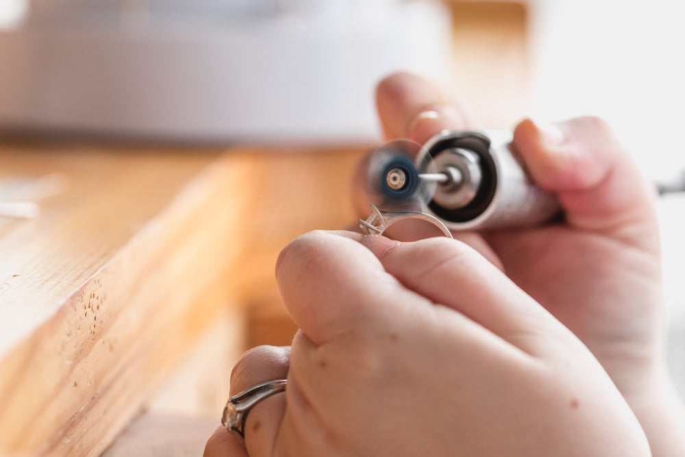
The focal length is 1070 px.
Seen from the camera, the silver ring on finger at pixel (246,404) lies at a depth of 250 mm.
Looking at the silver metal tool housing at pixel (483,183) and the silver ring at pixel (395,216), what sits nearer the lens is the silver ring.
